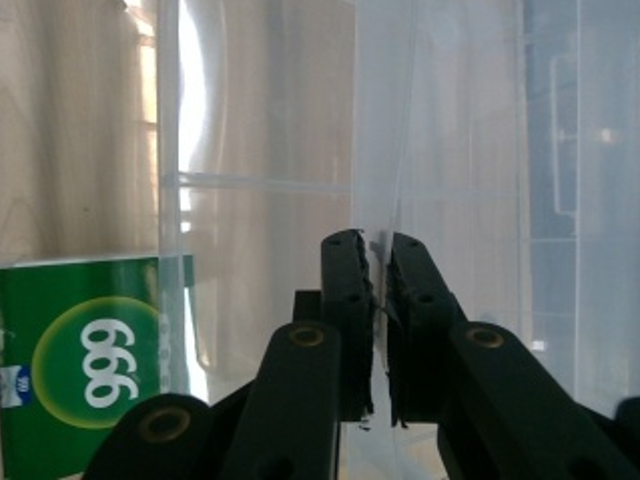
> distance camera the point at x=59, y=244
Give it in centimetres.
23.6 centimetres
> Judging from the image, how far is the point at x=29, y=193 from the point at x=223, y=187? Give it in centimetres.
10.0 centimetres
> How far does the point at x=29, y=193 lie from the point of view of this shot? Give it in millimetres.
228 millimetres
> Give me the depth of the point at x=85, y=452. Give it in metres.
0.174 metres
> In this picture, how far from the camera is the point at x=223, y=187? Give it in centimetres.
26.4 centimetres
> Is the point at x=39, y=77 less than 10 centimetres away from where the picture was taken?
nope
